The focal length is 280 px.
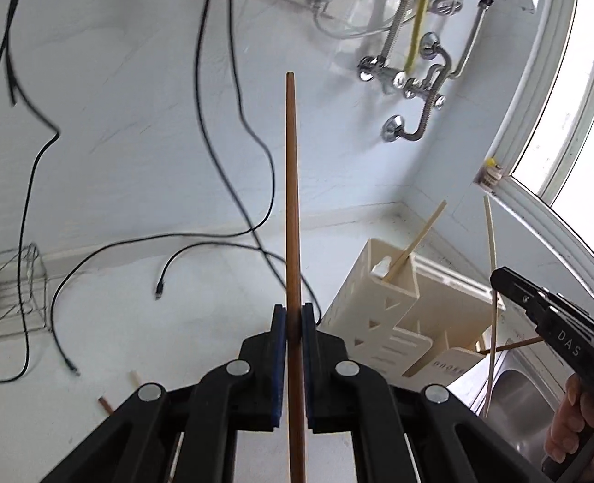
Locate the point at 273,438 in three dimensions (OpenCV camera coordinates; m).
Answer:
(-0.027, 0.220, 0.260)

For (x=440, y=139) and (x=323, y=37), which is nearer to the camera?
(x=323, y=37)

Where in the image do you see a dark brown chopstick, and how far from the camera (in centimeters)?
(292, 195), 14.7 centimeters

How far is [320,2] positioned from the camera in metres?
0.265

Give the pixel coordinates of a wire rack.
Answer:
(7,315)

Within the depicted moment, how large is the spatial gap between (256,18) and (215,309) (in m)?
0.391

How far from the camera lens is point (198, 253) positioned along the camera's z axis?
453 millimetres

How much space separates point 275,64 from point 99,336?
42.2cm

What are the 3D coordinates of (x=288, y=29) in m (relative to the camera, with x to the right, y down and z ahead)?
(-0.012, -0.278, 0.296)

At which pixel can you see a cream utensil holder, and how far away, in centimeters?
[387, 301], 26.7 centimeters

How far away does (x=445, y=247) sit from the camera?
70.5cm

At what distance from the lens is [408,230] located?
75.6cm

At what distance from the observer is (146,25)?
204 millimetres

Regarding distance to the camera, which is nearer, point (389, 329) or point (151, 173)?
point (389, 329)

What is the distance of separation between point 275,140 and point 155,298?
0.294 meters

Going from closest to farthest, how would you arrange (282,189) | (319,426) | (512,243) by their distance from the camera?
(319,426) < (282,189) < (512,243)

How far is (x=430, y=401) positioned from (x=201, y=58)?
365mm

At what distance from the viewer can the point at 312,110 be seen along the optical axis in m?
0.416

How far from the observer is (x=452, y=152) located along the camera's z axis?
64.7 centimetres

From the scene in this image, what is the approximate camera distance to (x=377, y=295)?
0.869 feet
